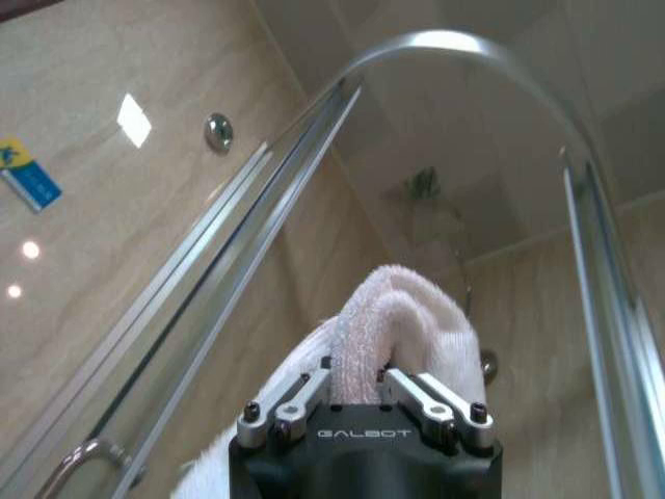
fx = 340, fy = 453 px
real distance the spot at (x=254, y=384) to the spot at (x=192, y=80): 74 centimetres
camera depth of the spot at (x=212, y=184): 104 centimetres
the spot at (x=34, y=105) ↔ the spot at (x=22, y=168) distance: 12 centimetres
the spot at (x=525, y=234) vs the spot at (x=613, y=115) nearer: the spot at (x=613, y=115)
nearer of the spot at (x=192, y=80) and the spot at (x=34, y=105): the spot at (x=34, y=105)
